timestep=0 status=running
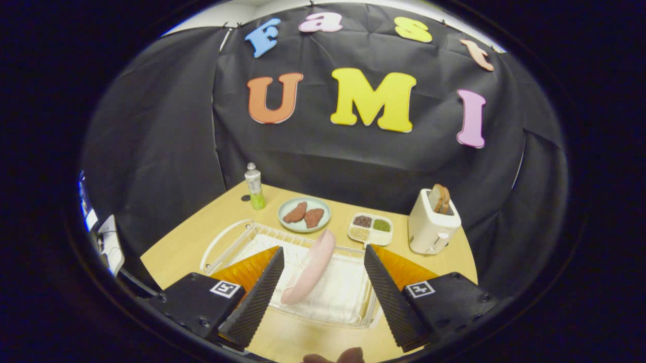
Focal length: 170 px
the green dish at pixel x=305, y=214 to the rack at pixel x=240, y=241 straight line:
28.5 cm
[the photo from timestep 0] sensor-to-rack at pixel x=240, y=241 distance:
41.0 cm
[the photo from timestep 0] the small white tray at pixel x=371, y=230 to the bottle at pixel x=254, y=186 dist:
47.1 cm
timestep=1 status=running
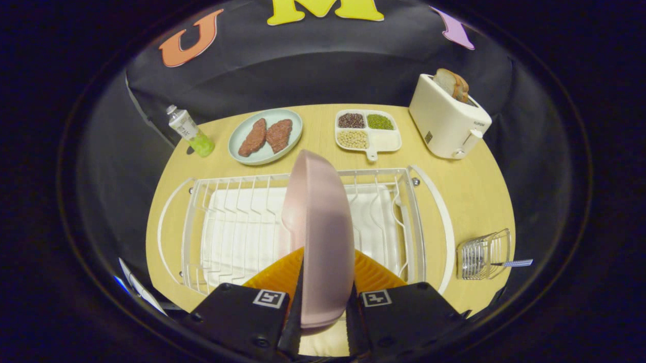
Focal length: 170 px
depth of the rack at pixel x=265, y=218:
30.2 cm
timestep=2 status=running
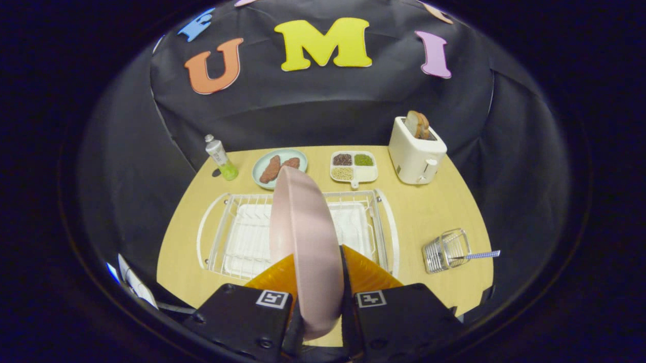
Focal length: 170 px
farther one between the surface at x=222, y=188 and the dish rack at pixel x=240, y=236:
the surface at x=222, y=188
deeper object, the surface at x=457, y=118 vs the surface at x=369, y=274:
the surface at x=457, y=118
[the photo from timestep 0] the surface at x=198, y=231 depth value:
46.7 cm
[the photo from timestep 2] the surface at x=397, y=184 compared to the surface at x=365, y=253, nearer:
the surface at x=365, y=253
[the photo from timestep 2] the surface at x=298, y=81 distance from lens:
53.7 cm
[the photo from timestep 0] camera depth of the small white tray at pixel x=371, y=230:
55.9 cm
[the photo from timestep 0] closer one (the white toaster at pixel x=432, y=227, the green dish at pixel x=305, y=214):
the white toaster
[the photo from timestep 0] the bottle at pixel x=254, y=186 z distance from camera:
59.0 cm
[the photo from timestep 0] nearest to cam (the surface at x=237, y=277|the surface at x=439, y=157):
the surface at x=237, y=277
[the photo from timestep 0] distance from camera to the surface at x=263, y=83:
66.2 cm
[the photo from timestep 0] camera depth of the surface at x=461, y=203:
64.4 cm
